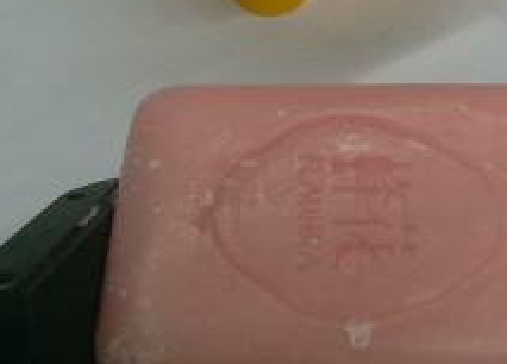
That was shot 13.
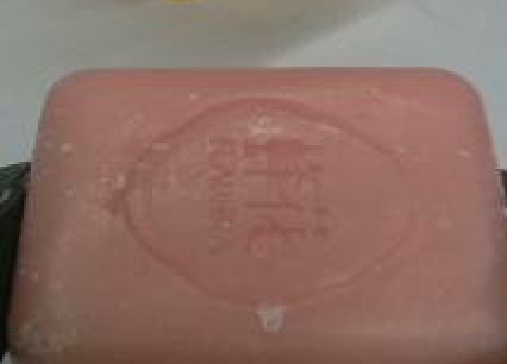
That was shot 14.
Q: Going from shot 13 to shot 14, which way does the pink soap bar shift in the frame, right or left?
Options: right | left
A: left
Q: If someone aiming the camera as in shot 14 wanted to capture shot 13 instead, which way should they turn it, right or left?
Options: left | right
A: left
